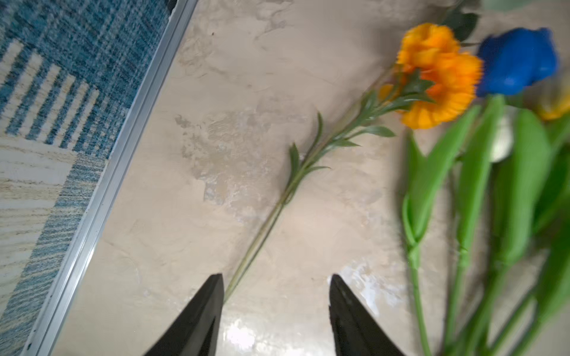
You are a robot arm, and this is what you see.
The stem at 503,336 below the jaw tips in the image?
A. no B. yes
B
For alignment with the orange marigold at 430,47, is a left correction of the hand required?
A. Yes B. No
B
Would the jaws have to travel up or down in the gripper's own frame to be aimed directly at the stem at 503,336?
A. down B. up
A
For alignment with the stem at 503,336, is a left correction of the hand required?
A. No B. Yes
A
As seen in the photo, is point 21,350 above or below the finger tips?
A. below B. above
A
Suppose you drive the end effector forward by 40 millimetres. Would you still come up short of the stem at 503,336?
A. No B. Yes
A
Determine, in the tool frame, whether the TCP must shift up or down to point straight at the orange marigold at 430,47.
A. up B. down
A
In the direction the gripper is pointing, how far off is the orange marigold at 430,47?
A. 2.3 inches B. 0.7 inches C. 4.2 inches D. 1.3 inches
C
